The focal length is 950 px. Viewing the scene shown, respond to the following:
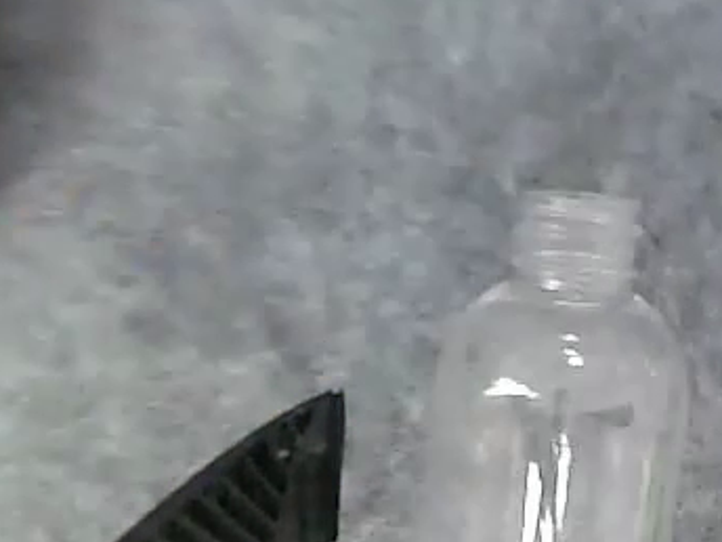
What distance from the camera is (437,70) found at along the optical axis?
0.552 ft

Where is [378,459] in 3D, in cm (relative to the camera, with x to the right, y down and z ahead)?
(0.3, 3.6, 18.1)

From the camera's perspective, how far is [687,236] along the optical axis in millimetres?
174

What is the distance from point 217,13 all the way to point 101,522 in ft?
0.31

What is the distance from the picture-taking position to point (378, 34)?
16.7cm

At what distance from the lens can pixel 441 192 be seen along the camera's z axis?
0.17 meters

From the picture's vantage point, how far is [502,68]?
16.8 centimetres

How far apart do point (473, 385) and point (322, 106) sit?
2.30 inches

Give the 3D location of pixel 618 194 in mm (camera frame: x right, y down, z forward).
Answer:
(47, -14, 172)

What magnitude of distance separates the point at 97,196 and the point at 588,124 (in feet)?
0.29

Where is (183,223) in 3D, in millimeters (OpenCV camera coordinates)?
(-32, -8, 173)

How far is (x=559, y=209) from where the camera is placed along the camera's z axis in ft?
0.57

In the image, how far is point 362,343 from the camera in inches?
6.97

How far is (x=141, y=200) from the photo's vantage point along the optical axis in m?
0.17

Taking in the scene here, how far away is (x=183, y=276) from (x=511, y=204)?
0.199 ft

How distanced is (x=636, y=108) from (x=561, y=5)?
0.075 ft

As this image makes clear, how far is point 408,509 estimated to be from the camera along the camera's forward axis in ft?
0.60

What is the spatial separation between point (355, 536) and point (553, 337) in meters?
0.05
